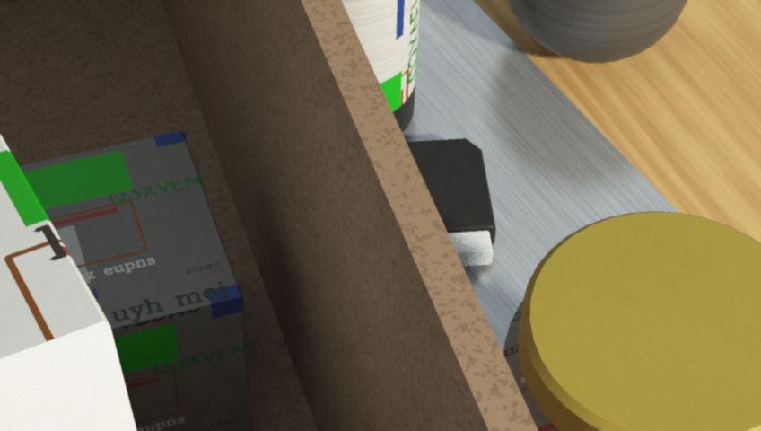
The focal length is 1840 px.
Depth of the point at (248, 77) from the viewer? Report lengths in centimetres. Format: JSON -> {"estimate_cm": 52.7}
Depth of the point at (716, 141) from the viewer? Report lengths in centimetres. Format: JSON -> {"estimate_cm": 64.0}
Depth of the point at (371, 371) from the viewer? Report lengths in centimetres. Format: JSON -> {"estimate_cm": 45.1}
